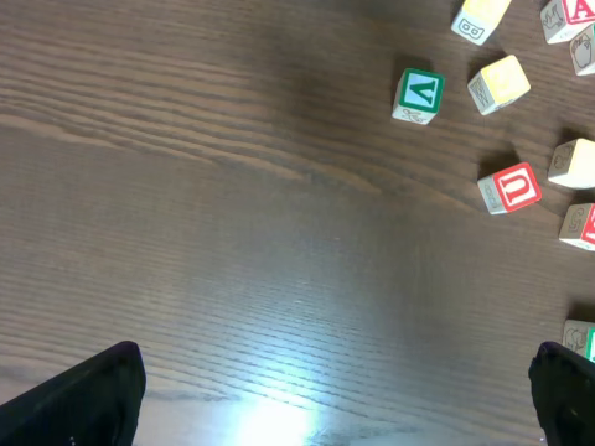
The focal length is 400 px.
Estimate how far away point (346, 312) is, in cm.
32.2
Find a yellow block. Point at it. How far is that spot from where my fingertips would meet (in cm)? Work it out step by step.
Where the fingertips would meet: pixel (330, 366), depth ≈ 9.5 cm
Yellow block: pixel (502, 73), depth ≈ 30.0 cm
Ahead = object depth − fingertip depth = 30.0 − 9.5 = 20.5 cm
Right of the fingertips ≈ 12.7 cm
Down from the fingertips ≈ -14.6 cm
Straight-line distance = √(ahead² + right² + down²) = √(20.5² + 12.7² + (-14.6)²) = 28.2 cm
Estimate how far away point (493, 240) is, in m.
0.33
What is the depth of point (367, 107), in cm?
32.8
